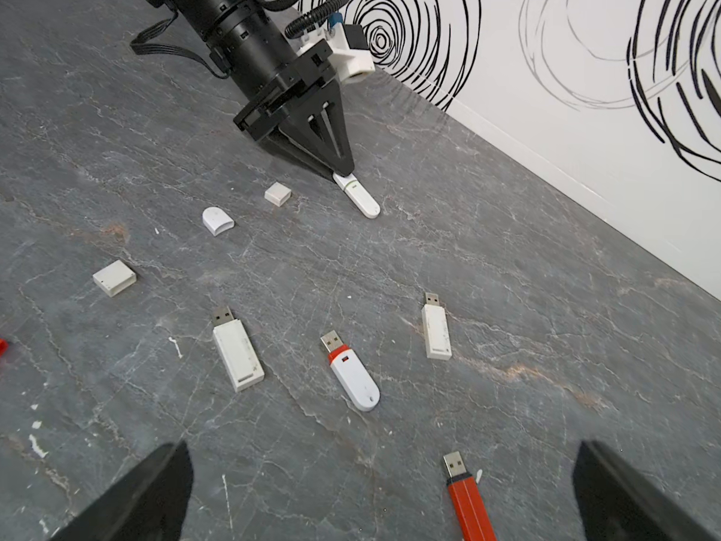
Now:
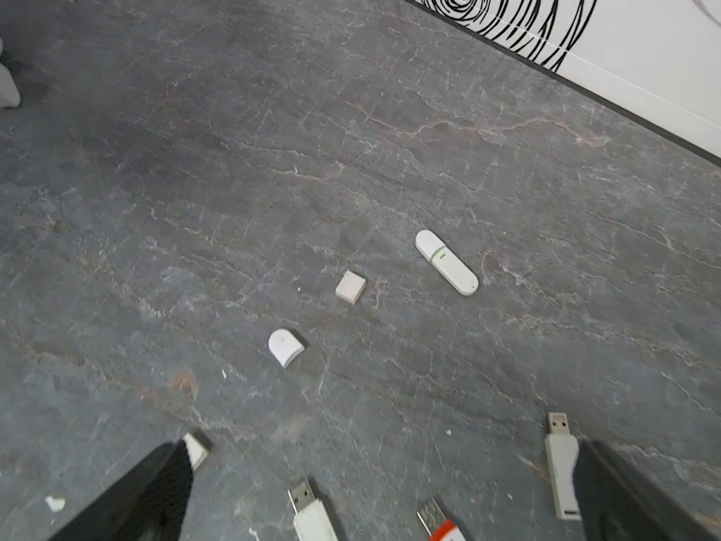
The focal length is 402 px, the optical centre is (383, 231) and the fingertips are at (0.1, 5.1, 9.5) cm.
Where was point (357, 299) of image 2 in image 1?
[282, 204]
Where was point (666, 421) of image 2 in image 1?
[506, 312]
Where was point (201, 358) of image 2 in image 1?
[136, 217]
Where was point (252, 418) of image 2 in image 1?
[180, 264]
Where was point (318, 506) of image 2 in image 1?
[236, 323]
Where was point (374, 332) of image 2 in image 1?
[294, 227]
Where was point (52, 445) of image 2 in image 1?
out of view
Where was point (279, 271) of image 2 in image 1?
[215, 174]
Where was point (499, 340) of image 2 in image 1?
[393, 249]
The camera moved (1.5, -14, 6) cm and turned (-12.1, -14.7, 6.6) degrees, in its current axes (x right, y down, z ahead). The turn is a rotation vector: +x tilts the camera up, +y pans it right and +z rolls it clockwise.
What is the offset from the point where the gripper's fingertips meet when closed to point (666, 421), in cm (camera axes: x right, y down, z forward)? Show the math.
Same point in image 1: (506, 312)
Lens distortion: small
Without the rotation = (506, 312) rotated by (12.1, 14.7, -6.6) degrees = (633, 208)
Shift in y = 208 − 421 = -213 px
Pixels from centre = 208 − 231 = -23 px
Depth = (focal length × move down − pixels from centre × move ahead) / shift = (402 × (-14) − (-23) × 6) / (-213) = (-5628 − (-138)) / (-213) = -5490 / (-213) = 25.8 cm
Right of the camera ≈ 18.2 cm
Down from the camera ≈ 11.4 cm
From the fingertips = (right, down, depth) − fingertips = (18.2, 11.4, 25.8) − (0.1, 5.1, 9.5) = (18.1, 6.3, 16.3) cm
Between the fingers? no
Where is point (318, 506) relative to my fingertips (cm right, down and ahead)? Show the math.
Same point in image 1: (236, 323)
Lens distortion: small
Without the rotation = (236, 323) rotated by (12.1, 14.7, -6.6) degrees = (353, 243)
Shift in y = 243 − 506 = -263 px
Pixels from centre = 243 − 231 = 12 px
Depth = (focal length × move down − pixels from centre × move ahead) / shift = (402 × (-14) − 12 × 6) / (-263) = (-5628 − 72) / (-263) = -5700 / (-263) = 21.7 cm
Right of the camera ≈ -3.5 cm
Down from the camera ≈ 13.8 cm
From the fingertips = (right, down, depth) − fingertips = (-3.5, 13.8, 21.7) − (0.1, 5.1, 9.5) = (-3.6, 8.7, 12.2) cm
Between the fingers? no
